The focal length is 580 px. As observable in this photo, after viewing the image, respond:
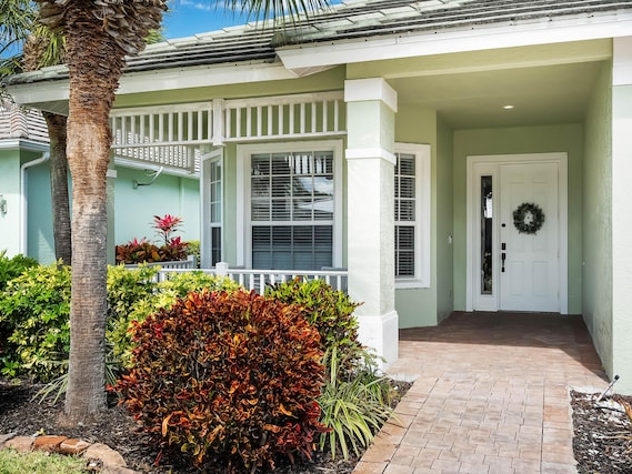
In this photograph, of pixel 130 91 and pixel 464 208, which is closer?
pixel 130 91

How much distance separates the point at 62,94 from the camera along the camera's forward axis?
26.1ft

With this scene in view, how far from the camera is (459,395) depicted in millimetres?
5306

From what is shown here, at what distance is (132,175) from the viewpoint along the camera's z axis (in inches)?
619

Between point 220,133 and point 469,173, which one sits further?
point 469,173

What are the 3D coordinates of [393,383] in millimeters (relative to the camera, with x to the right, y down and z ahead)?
(765, 1441, 5698)

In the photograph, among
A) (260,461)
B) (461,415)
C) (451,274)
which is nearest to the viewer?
(260,461)

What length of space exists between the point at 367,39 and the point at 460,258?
5283 mm

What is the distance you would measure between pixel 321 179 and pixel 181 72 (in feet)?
8.11

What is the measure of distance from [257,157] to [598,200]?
4761 mm

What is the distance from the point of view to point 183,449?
3561 mm

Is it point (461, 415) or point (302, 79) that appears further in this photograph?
point (302, 79)

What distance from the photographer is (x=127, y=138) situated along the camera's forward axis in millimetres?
8482

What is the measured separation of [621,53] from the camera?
5.24m

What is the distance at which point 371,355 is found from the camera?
526cm

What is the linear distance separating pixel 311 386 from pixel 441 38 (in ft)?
11.8

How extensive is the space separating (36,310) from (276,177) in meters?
3.98

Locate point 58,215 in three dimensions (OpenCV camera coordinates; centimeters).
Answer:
(-388, -32, 887)

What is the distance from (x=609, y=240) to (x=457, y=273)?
465 centimetres

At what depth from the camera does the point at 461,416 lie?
477 centimetres

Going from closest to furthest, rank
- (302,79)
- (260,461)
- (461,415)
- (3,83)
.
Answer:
(260,461) < (461,415) < (302,79) < (3,83)

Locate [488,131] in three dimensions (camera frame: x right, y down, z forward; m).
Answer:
(2.96, -1.81, 9.93)

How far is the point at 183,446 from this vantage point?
3.56 meters
